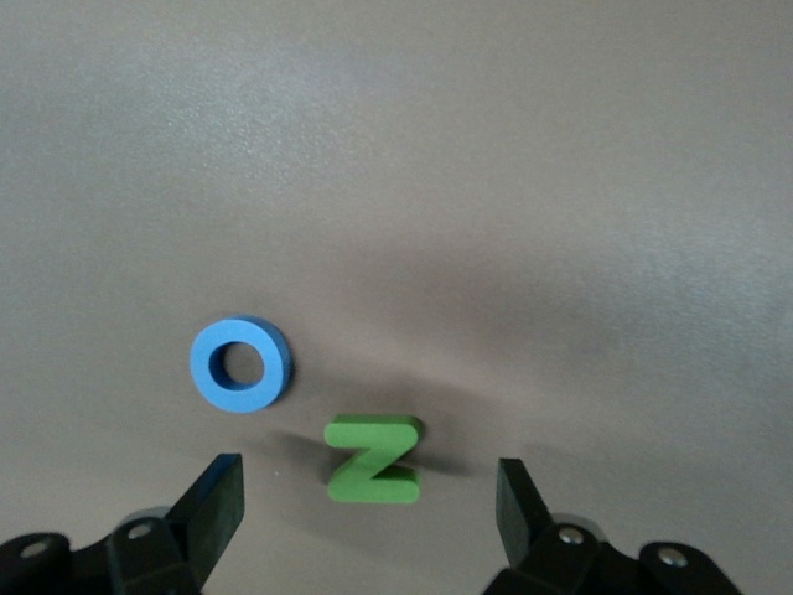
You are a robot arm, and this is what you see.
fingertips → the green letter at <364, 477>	0.004 m
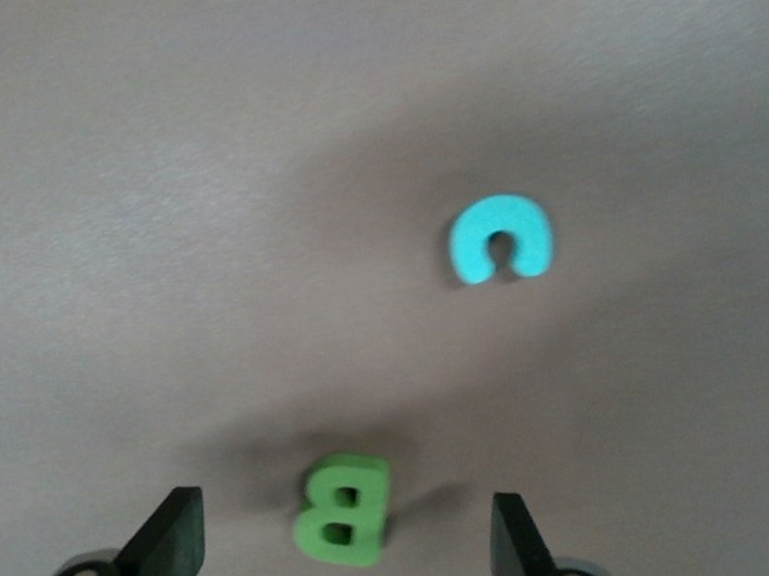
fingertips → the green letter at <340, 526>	0.012 m
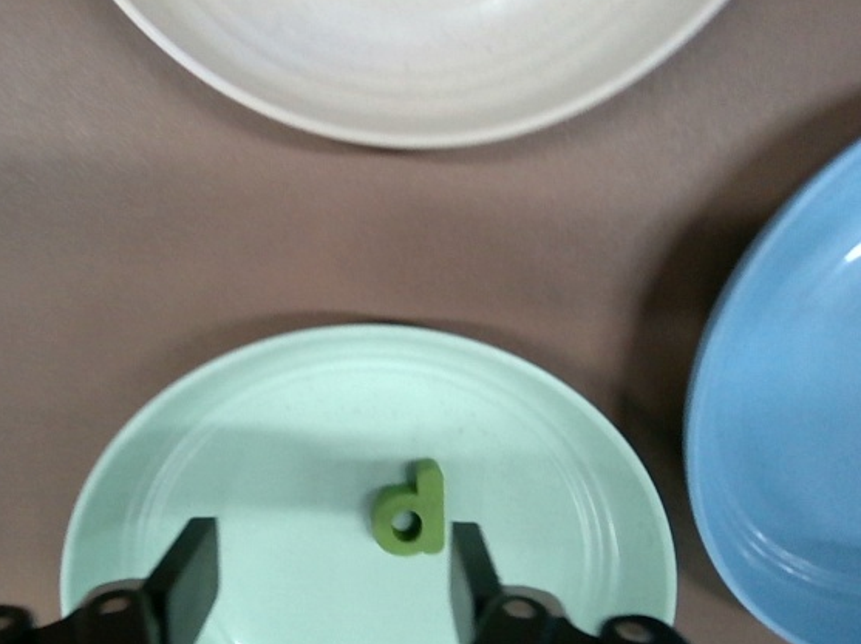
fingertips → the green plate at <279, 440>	0.047 m
